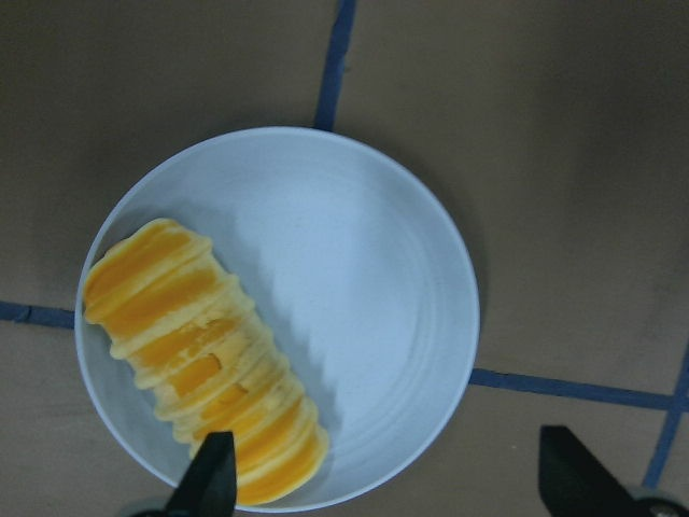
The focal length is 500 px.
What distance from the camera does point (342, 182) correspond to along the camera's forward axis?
279mm

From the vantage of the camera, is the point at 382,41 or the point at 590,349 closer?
the point at 382,41

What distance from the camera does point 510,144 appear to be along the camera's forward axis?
0.302m

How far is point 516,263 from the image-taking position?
31.4 cm

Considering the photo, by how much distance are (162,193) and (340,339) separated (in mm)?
130

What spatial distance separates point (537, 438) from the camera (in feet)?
1.100

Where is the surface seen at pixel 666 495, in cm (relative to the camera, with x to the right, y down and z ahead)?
(22.5, 17.1, 35.1)

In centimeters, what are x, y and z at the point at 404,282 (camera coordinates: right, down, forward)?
(3.2, 1.6, 29.5)

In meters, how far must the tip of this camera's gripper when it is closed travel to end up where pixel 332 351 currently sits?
0.141

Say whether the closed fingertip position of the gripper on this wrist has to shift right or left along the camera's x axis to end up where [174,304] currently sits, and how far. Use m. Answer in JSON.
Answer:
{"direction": "left", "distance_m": 0.099}

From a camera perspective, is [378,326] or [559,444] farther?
[378,326]

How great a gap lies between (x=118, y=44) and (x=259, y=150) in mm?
101

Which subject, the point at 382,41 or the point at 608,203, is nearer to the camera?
the point at 382,41

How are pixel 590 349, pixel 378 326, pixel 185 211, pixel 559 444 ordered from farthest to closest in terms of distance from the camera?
1. pixel 590 349
2. pixel 378 326
3. pixel 185 211
4. pixel 559 444

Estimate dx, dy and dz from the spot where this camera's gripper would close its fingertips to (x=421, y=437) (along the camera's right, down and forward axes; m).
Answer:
(0.031, 0.049, 0.138)

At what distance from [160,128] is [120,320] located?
0.110m

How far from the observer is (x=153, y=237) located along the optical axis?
0.256 meters

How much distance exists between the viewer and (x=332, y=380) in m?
0.301

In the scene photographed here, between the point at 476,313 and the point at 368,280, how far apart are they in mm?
65

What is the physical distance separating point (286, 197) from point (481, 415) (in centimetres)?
19.0

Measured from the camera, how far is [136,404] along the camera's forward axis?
0.924ft

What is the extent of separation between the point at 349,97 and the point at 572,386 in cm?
23.6

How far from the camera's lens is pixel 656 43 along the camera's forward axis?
11.88 inches

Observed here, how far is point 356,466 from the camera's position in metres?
0.300

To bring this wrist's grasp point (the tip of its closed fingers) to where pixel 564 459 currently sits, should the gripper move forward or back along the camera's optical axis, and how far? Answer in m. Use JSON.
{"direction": "back", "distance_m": 0.032}

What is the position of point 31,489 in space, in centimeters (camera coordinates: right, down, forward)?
(-19.9, 14.6, 30.7)

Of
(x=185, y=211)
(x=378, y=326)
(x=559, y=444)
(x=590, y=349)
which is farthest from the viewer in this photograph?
(x=590, y=349)
